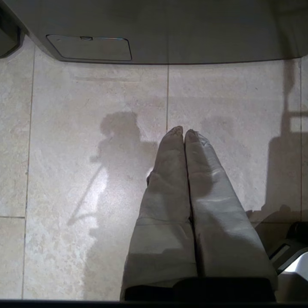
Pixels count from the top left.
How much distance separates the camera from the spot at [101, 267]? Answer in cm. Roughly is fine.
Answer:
About 67cm from the camera.
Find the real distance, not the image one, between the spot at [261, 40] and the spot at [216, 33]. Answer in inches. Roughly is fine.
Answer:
That's roughly 4in.
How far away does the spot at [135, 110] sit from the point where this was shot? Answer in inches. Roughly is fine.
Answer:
Close to 27in.
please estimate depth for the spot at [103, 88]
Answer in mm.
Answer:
Looks like 692mm.
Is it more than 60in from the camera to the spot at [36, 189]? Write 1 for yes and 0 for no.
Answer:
0
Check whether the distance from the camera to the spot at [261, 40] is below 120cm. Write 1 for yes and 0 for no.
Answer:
1
